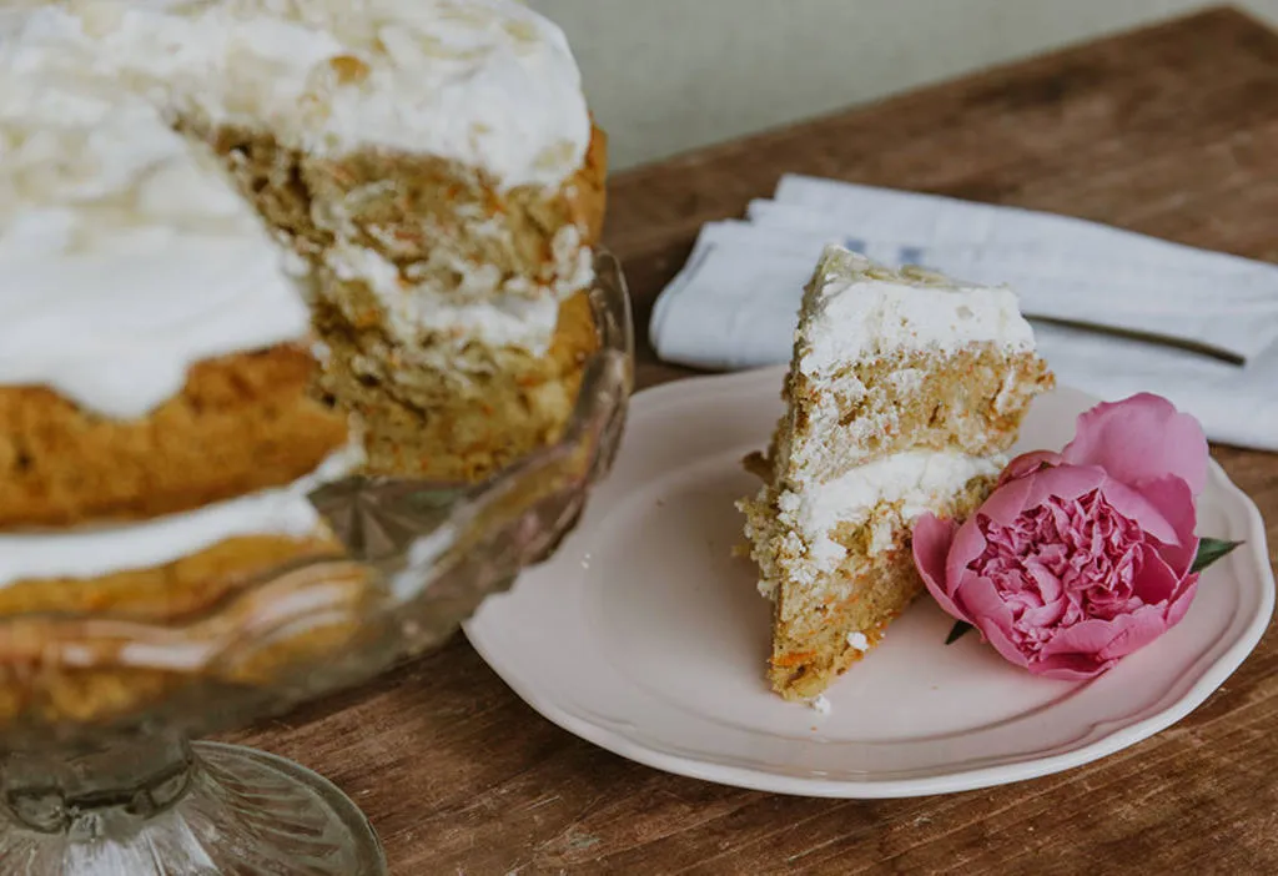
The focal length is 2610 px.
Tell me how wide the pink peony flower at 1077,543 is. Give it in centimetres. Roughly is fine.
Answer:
8
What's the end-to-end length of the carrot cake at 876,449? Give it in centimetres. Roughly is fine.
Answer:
12
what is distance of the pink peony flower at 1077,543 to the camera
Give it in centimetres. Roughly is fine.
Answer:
68
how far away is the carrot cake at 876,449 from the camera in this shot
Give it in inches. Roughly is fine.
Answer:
27
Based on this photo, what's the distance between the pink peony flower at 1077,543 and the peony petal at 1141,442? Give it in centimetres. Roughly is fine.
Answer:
4
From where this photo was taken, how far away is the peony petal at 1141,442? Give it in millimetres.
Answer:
702
